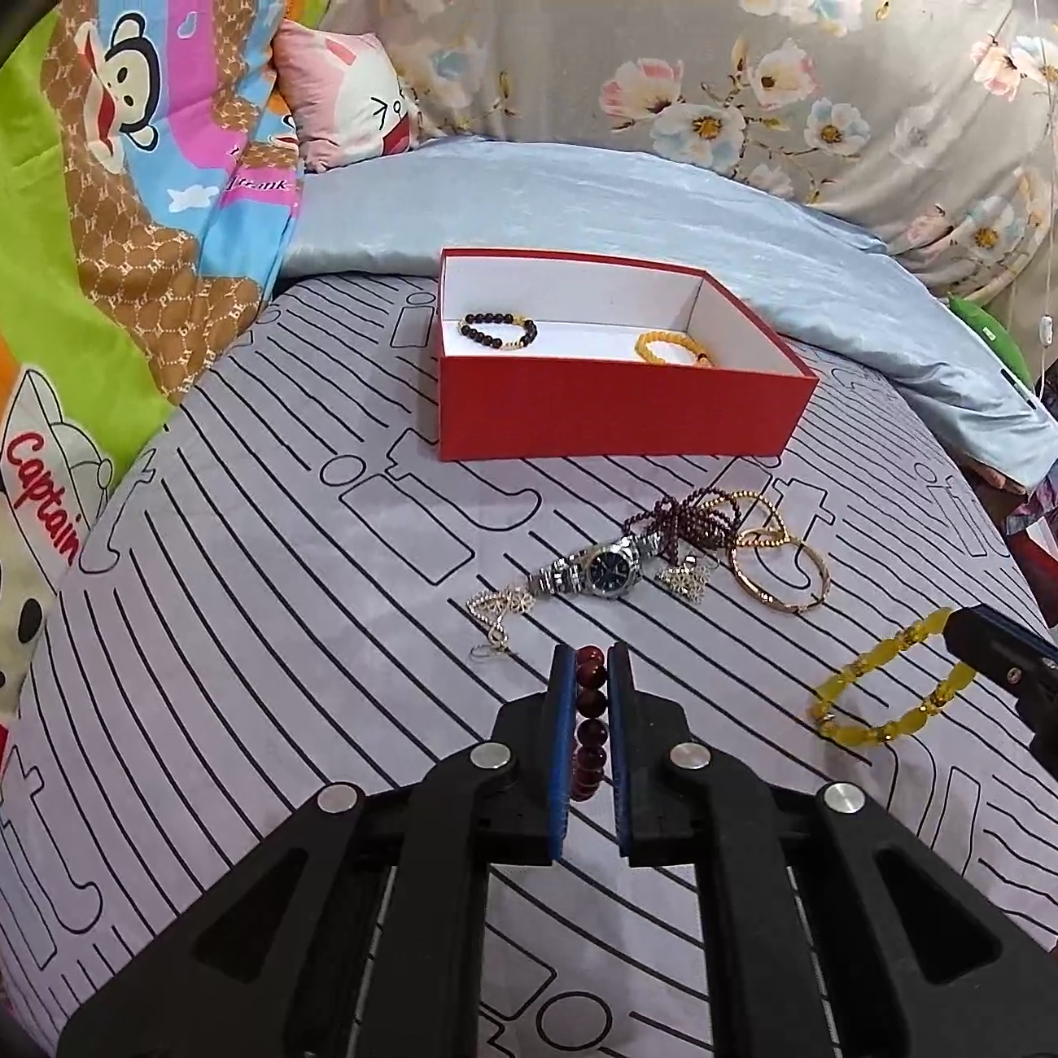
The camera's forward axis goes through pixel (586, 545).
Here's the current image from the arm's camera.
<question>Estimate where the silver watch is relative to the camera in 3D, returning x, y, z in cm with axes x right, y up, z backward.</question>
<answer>(0.7, -1.9, -22.9)</answer>
